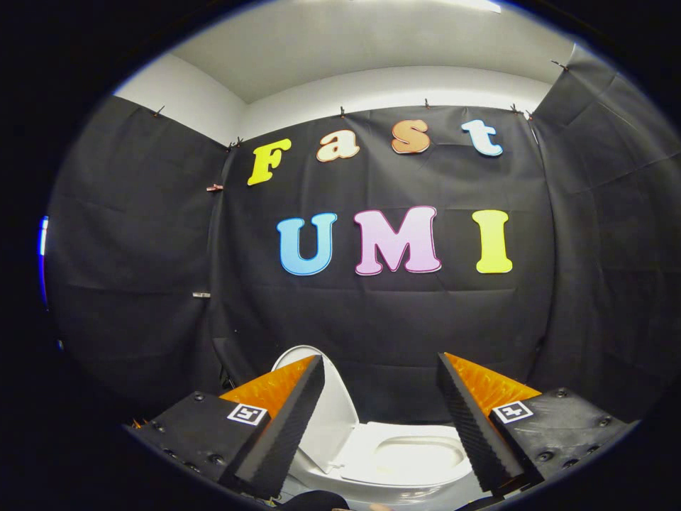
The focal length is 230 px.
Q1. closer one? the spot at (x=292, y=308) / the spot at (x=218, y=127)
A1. spot at (x=292, y=308)

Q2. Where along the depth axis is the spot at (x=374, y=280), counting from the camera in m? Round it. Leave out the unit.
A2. 0.92

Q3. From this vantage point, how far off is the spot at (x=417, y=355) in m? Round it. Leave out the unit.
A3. 0.82

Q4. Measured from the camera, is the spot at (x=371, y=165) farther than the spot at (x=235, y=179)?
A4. no

